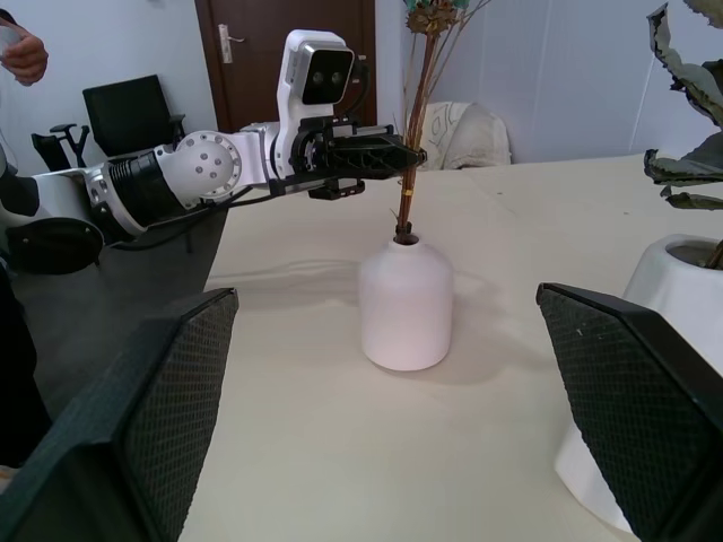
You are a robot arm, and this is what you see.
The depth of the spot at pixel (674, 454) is 6.1 cm.
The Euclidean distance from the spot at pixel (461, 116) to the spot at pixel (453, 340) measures 98.9 cm.
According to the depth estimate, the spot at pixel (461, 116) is 121.5 cm from the camera.
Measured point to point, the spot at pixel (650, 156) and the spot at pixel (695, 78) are 3.7 cm apart.
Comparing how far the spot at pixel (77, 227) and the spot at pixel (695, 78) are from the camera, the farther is the spot at pixel (77, 227).
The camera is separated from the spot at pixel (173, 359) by 6.8 cm.
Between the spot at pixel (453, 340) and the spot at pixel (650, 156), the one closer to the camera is the spot at pixel (650, 156).
